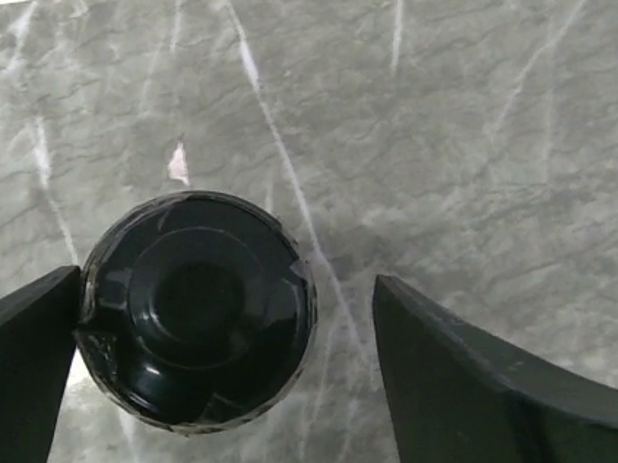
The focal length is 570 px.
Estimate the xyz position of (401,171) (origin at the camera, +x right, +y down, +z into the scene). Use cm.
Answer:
(4.0, -2.7, 26.0)

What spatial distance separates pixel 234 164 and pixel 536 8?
0.544ft

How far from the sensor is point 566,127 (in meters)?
0.275

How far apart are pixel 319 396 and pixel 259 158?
0.342 ft

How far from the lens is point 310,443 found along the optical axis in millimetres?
236

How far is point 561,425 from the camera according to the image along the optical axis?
0.209ft

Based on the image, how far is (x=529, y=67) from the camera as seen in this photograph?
0.278 m

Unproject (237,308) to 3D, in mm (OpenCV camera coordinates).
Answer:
(-16, 17, 123)

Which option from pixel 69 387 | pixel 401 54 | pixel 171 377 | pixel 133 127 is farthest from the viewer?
pixel 401 54

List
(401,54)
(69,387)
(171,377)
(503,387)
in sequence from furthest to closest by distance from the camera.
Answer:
(401,54) → (69,387) → (171,377) → (503,387)

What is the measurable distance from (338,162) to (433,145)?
4.5 centimetres

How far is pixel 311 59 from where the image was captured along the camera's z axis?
262 millimetres

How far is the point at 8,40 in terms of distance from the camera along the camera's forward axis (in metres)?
0.242

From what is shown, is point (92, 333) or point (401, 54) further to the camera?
point (401, 54)

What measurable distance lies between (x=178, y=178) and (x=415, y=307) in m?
0.152

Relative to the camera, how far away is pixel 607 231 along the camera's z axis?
270 mm

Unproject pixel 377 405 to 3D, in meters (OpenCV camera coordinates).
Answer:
(0.028, 0.072, 0.242)

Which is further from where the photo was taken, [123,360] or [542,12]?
[542,12]

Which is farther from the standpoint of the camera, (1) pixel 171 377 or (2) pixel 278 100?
(2) pixel 278 100

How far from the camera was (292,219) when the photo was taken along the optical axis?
9.79 inches

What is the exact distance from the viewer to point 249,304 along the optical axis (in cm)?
12.4

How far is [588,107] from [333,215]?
133 millimetres

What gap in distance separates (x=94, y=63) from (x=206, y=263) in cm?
16.6
